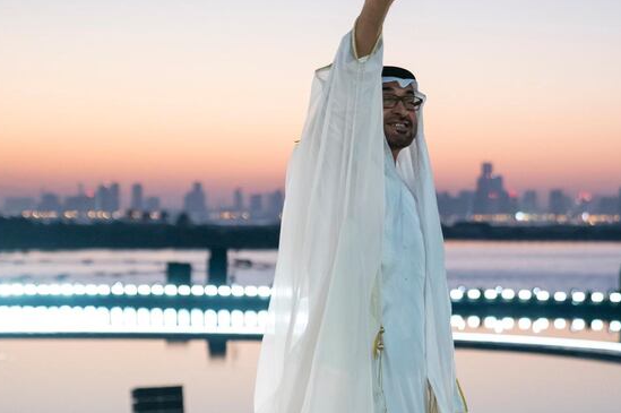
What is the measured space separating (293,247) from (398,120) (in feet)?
1.61

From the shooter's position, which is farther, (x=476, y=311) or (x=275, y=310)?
(x=476, y=311)

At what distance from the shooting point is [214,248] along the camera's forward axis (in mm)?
24990

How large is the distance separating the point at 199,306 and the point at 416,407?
18.5m

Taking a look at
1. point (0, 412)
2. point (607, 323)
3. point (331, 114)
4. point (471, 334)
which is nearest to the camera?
point (331, 114)

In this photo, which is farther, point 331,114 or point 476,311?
point 476,311

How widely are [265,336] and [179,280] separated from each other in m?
19.7

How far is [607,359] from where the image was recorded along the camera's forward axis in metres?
11.7

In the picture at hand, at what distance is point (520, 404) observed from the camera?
986cm

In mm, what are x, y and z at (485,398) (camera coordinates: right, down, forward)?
(1372, 1504, 10143)

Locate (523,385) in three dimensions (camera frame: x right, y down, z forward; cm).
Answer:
(177, 149, 1080)

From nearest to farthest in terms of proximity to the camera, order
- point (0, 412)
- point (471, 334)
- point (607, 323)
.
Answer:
point (0, 412)
point (471, 334)
point (607, 323)

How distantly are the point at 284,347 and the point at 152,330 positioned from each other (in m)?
11.8

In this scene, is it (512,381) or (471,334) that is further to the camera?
(471,334)

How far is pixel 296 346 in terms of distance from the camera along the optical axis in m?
3.62

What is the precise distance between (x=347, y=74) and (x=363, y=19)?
155mm

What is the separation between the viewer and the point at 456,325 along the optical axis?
19.5 metres

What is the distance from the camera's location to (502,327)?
64.1 ft

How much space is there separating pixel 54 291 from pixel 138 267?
1419 inches

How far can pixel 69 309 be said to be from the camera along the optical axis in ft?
70.0

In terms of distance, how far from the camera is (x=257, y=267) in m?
59.2

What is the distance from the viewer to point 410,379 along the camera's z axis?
357 centimetres

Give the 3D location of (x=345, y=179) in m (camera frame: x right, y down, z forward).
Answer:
(0.10, -0.07, 3.56)
